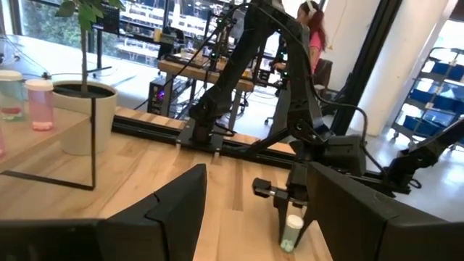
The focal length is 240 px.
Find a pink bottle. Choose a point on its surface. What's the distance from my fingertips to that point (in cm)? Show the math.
Where the fingertips would meet: at (256, 173), depth ~ 11.0 cm
Pink bottle: at (39, 86), depth ~ 28.6 cm
Forward = object depth - fingertip depth = 28.6 - 11.0 = 17.6 cm
Right of the fingertips ~ -25.0 cm
Down from the fingertips ~ -7.6 cm
Total distance = sqrt(forward**2 + right**2 + down**2) = sqrt(17.6**2 + (-25.0)**2 + (-7.6)**2) = 31.5 cm
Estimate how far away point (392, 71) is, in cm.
375.1
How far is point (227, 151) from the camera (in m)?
0.670
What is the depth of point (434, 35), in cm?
374.3
